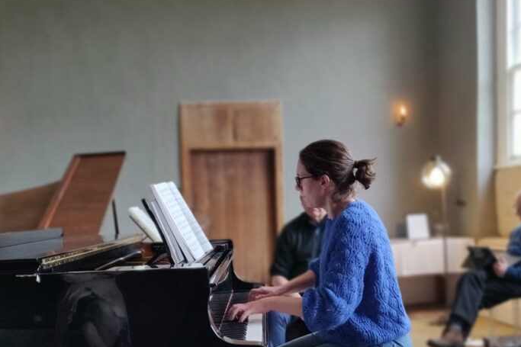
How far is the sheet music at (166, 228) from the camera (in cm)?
187.5
